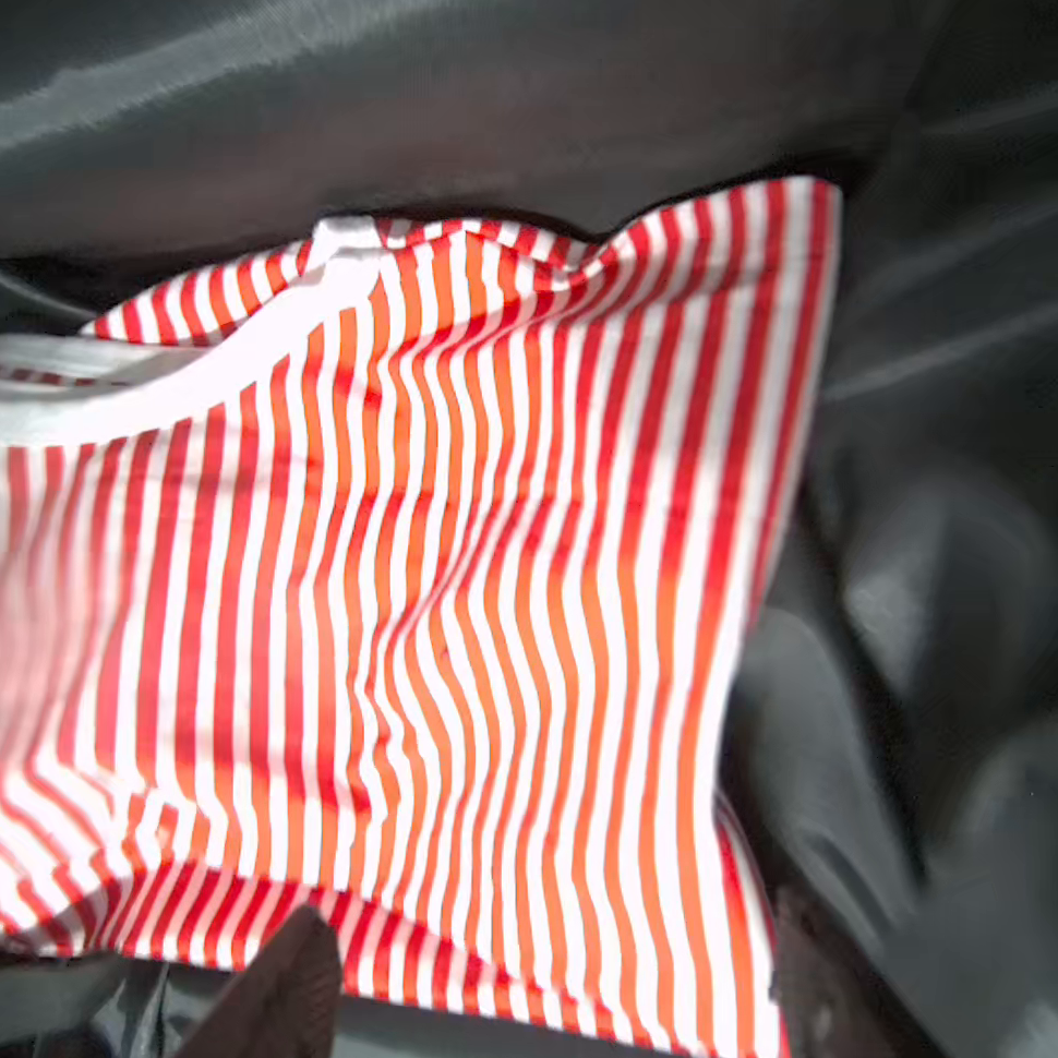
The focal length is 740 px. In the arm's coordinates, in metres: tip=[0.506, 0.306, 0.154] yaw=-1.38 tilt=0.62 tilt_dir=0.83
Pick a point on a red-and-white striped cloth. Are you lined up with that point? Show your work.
Red-and-white striped cloth: at (279, 581)
Where the gripper would land if lowered straight down: (647, 790)
Error right in the picture ≈ -0.090 m
Error up in the picture ≈ 0.039 m
Picture right, in the arm's axes = (cos(yaw), sin(yaw)) = (cos(-1.38), sin(-1.38)) = (0.190, -0.982)
Picture up, in the arm's axes = (-sin(yaw), cos(yaw)) = (0.982, 0.190)
Move = error right · picture right + error up · picture up = -0.090 · (0.190, -0.982) + 0.039 · (0.982, 0.190) = (0.021, 0.096) m
Goal = tip + move = (0.506, 0.306) + (0.021, 0.096) = (0.527, 0.402) m
Length of the move = √(0.021² + 0.096²) = 0.098 m
Lined up (within 0.02 m)? 0.098 ≥ 0.02, so no
